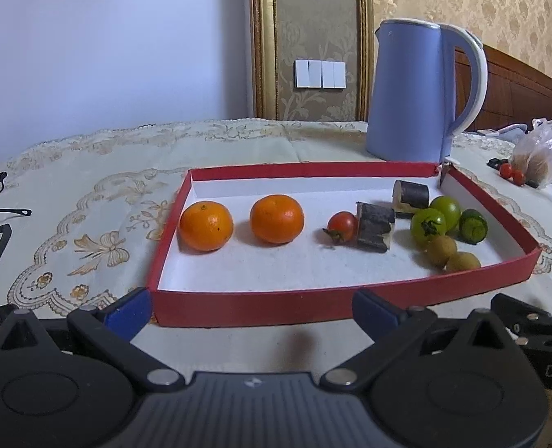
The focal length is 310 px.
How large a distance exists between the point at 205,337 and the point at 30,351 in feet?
0.417

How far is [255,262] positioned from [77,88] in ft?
3.102

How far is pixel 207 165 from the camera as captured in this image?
1.388 feet

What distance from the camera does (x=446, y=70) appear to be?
1.195ft

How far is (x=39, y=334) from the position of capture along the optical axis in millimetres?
63

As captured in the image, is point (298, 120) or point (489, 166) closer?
point (489, 166)

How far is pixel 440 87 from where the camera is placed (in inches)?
14.82

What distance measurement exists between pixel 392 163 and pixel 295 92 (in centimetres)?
65.4

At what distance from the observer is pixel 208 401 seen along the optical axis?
0.175 ft

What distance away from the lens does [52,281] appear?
20.4 centimetres

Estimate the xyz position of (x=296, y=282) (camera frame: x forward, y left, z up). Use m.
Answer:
(0.220, -0.016, -0.043)

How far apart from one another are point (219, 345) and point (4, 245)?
0.279m

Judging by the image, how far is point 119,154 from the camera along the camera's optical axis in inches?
18.93

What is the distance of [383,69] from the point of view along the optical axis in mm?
411

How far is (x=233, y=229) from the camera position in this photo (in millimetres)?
277

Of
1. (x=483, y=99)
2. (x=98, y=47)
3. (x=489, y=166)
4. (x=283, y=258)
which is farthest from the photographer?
(x=98, y=47)

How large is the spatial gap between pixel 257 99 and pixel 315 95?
192 mm

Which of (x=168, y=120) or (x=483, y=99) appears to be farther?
(x=168, y=120)

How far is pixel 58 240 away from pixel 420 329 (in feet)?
1.048

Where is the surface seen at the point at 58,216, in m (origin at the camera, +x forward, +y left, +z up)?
(0.296, 0.258, 0.007)

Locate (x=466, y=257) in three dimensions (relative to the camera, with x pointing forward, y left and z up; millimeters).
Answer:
(200, -148, -26)

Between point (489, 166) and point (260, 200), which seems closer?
point (260, 200)

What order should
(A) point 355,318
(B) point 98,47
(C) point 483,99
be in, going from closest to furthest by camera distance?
(A) point 355,318 < (C) point 483,99 < (B) point 98,47
